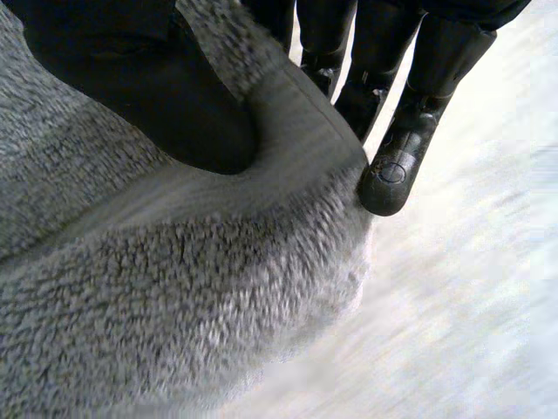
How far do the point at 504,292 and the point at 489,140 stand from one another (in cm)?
25.1

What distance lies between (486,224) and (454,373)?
23.6cm

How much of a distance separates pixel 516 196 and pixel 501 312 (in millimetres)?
189

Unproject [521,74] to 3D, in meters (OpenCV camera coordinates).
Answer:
(0.434, -0.233, 0.600)

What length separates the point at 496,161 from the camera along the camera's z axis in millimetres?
572

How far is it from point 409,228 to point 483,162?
17.6 centimetres

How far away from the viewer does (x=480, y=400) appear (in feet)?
1.676

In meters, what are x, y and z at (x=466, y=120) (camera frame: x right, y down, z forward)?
(0.324, -0.148, 0.582)

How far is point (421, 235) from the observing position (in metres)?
0.542

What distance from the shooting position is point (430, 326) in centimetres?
52.1

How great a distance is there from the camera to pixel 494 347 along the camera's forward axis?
1.723 feet

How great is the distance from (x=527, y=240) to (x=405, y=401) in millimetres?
322

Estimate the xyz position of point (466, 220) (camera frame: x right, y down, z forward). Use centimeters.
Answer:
(30.7, 2.2, 55.2)

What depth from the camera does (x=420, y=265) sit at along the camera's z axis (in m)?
0.534

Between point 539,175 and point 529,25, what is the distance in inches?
10.89

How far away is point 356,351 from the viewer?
1.646 ft

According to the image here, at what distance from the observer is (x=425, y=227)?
1.786 feet

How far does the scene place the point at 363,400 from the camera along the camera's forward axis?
1.605 ft
